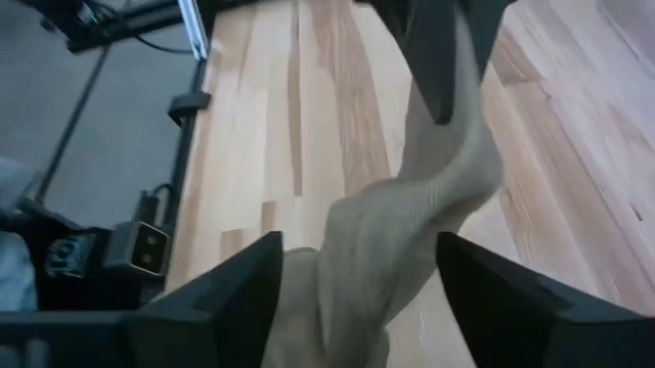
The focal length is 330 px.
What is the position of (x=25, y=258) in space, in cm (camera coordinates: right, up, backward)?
(-60.7, -14.5, -65.8)

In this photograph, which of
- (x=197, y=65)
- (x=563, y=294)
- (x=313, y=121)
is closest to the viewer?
(x=563, y=294)

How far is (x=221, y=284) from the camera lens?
69 millimetres

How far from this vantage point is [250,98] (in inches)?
16.91

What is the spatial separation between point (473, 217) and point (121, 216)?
170.8 centimetres

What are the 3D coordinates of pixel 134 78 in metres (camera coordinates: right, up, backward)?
(-1.268, 0.703, -2.152)

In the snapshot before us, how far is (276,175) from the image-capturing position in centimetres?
35.8

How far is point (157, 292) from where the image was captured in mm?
319

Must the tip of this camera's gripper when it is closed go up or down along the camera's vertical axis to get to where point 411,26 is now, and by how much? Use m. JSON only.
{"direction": "up", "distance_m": 0.071}

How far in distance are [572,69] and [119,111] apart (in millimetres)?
2287

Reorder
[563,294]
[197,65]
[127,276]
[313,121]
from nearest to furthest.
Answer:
[563,294], [127,276], [313,121], [197,65]

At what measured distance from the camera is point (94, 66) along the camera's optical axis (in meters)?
2.347

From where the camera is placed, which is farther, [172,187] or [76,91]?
[76,91]

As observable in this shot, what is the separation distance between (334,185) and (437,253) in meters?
0.233

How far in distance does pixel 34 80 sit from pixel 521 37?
325.8 centimetres

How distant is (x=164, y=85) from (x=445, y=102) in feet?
7.451

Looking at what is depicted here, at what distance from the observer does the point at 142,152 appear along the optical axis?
5.804ft

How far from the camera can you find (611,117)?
0.302m

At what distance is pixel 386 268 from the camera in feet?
0.372

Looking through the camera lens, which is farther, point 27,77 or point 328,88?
point 27,77

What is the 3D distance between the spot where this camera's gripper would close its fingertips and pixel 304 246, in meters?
0.205

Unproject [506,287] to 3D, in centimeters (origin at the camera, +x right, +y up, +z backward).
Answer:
(3.8, -2.2, -7.0)

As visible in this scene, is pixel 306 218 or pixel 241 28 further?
pixel 241 28

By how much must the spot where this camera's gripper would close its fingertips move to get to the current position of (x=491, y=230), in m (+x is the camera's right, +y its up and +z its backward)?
(0.126, -0.019, -0.168)

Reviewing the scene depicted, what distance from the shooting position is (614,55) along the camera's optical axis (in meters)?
0.334

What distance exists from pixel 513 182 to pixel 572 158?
56mm

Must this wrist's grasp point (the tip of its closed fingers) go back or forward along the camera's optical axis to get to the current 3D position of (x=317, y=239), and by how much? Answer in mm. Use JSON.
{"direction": "forward", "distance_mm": 200}
